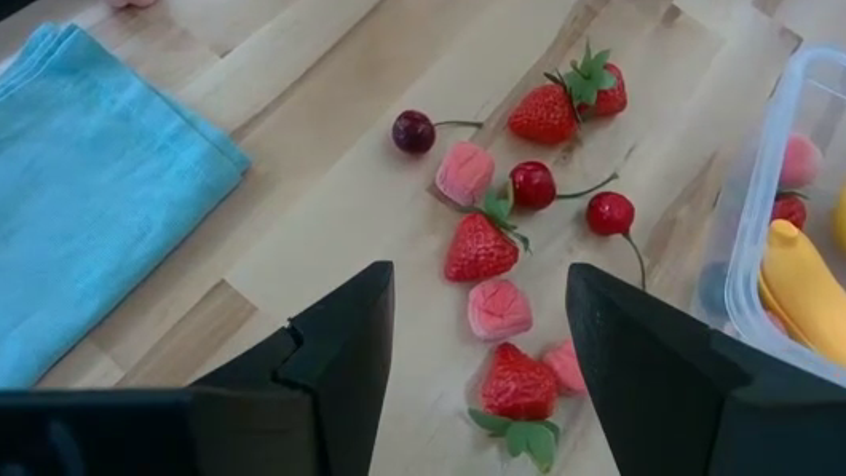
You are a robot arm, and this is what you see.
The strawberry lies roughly 0.126 metres from the fingertips.
